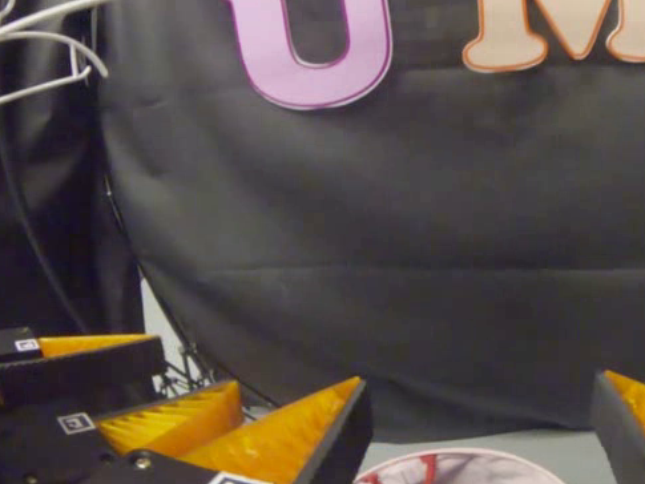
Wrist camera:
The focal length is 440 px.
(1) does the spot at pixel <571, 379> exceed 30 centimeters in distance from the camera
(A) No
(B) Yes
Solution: B
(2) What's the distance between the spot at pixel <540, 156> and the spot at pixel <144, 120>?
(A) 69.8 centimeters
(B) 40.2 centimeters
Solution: A
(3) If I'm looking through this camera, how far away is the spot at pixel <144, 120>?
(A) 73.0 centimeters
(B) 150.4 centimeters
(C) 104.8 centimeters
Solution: A
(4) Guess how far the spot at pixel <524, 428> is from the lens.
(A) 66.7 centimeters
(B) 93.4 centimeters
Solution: B
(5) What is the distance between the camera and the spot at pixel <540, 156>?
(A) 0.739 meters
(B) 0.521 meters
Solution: B
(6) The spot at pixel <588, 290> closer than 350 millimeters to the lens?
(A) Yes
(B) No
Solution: B
